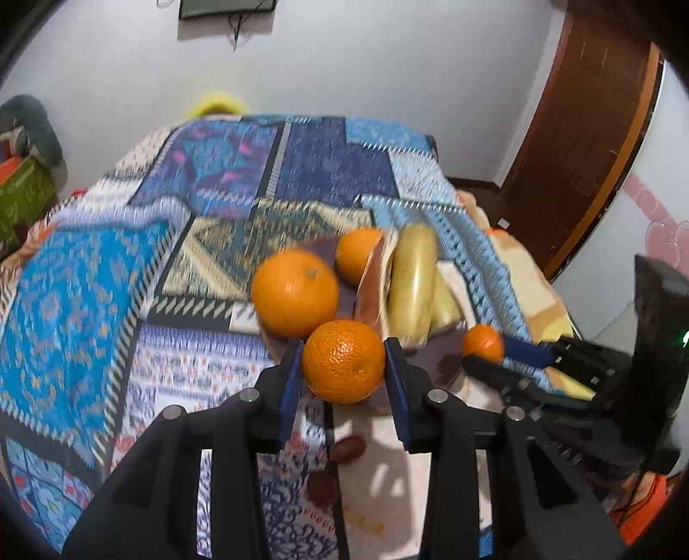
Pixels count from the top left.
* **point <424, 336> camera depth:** 19.7 cm.
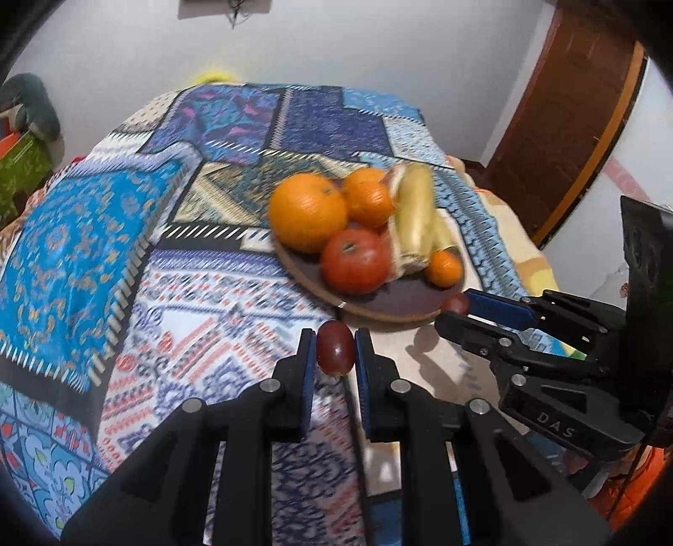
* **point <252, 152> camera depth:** 32.4 cm.
